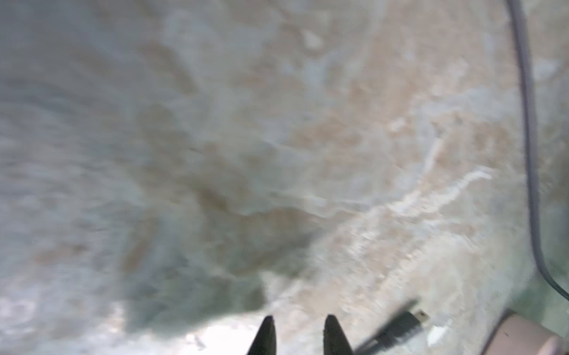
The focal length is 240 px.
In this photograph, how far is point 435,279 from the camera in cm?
14.4

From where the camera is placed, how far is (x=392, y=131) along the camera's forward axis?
0.11 m

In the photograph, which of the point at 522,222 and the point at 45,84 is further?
the point at 522,222

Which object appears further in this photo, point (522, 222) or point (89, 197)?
point (522, 222)

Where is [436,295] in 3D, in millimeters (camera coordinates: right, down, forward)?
(101, 74, 147)

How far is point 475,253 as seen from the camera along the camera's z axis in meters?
0.16

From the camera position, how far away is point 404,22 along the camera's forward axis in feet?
0.35

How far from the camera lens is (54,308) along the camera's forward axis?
7.7 cm

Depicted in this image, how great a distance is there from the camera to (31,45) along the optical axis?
0.07 metres

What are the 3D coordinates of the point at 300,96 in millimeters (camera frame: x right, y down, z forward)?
(7, -30, 94)

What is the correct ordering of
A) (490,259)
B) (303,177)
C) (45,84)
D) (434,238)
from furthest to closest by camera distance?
(490,259), (434,238), (303,177), (45,84)

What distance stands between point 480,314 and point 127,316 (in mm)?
236

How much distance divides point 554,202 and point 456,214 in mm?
134

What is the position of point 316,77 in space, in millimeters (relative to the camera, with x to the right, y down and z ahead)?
(13, -37, 96)

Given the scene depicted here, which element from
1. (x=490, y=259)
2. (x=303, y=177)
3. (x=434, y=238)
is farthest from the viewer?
(x=490, y=259)

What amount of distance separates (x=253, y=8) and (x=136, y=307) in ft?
0.35

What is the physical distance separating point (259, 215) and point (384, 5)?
9.9cm

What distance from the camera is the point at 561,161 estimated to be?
18.0 cm

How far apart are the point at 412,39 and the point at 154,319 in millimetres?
155

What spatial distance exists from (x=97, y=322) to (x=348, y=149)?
111 millimetres

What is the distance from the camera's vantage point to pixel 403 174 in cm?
12.0

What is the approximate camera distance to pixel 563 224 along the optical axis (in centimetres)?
20.2

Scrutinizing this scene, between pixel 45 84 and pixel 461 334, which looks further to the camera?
pixel 461 334
